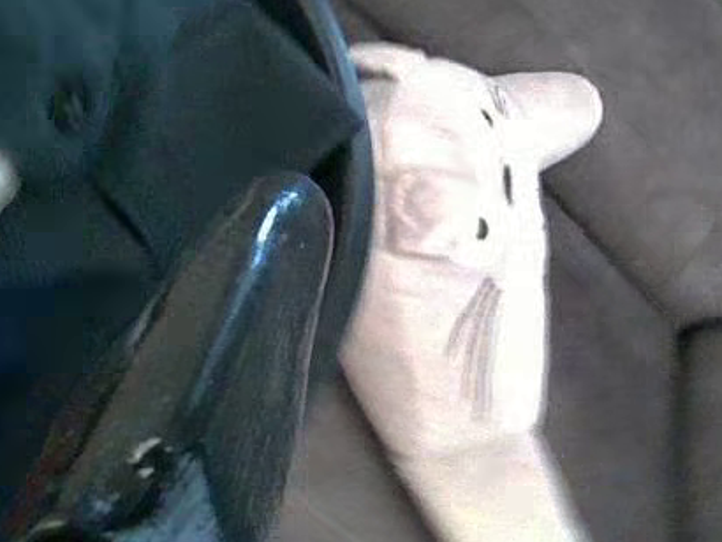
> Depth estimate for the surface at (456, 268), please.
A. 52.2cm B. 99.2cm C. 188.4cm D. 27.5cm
A
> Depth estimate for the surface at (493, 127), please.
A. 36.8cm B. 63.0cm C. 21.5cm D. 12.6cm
B
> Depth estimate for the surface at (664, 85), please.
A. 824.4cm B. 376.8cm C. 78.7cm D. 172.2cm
C
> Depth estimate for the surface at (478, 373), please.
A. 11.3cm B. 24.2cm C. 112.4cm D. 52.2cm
D
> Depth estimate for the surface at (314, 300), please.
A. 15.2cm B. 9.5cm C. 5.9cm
B
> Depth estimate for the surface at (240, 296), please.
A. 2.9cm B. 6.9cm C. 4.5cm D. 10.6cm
B
